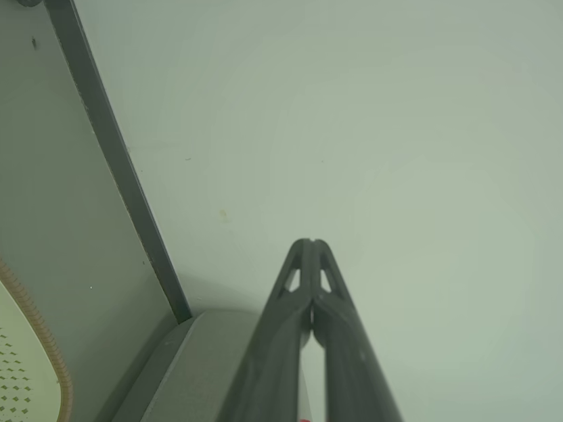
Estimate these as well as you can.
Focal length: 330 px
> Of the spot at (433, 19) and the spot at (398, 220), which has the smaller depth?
The spot at (433, 19)
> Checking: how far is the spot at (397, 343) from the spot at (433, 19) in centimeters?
About 63.7 centimetres
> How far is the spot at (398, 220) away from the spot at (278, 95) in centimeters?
About 31.8 centimetres
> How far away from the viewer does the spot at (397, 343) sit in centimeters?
About 72.0 centimetres
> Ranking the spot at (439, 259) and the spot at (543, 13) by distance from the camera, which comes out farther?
The spot at (439, 259)
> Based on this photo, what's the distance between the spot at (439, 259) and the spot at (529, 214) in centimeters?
About 17.9 centimetres
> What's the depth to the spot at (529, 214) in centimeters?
About 56.9 centimetres
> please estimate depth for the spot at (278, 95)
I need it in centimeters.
About 56.3 centimetres
